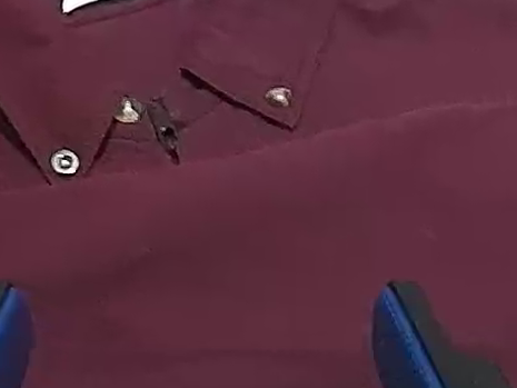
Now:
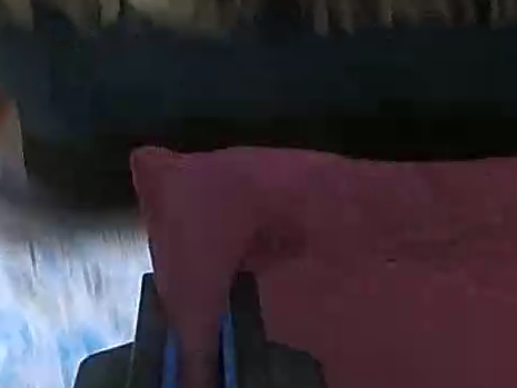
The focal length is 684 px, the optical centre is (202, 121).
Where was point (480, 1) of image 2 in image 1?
out of view
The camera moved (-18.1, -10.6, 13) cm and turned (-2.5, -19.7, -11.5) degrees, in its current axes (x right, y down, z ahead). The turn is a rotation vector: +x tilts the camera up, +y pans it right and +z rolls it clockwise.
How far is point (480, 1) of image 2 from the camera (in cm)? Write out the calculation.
Match in image 1: out of view, so can't triangulate
Estimated depth ≈ 14.8 cm
